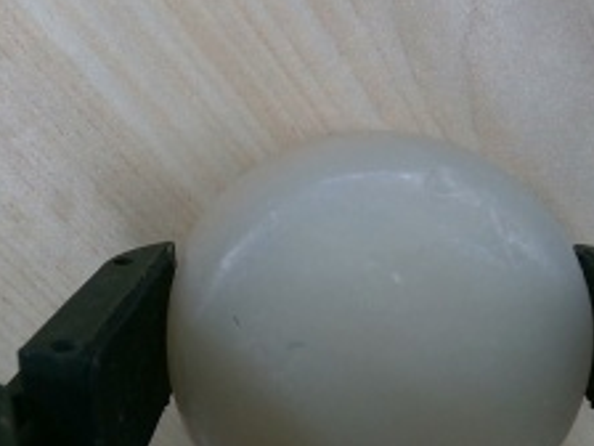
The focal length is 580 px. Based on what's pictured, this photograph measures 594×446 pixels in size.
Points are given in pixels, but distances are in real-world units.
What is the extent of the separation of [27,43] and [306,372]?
0.255 ft

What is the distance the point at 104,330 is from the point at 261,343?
2.0cm

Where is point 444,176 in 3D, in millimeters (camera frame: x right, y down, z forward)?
(19, -6, 76)

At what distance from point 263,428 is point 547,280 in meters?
0.043

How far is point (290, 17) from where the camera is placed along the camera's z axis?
0.350 ft

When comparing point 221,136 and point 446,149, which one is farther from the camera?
point 221,136

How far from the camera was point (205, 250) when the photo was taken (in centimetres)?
7.9

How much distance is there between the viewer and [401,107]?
0.111m

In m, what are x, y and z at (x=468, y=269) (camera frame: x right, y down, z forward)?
(0.022, 0.006, 0.073)

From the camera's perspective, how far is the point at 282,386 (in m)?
0.076

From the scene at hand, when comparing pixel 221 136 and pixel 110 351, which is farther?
pixel 221 136

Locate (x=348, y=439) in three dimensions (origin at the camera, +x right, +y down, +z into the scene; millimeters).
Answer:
(7, 29, 76)

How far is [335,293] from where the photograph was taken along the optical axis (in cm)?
7.3

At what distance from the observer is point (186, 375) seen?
0.081m

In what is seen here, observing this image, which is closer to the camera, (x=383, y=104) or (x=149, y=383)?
(x=149, y=383)

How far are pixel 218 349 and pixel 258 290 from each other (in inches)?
0.40

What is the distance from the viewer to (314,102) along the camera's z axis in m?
0.110

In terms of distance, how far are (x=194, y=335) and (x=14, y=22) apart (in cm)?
6.8

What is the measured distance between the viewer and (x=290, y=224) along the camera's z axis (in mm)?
74

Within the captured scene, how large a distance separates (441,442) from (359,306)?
2.2 centimetres

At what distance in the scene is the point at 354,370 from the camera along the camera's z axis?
74 mm
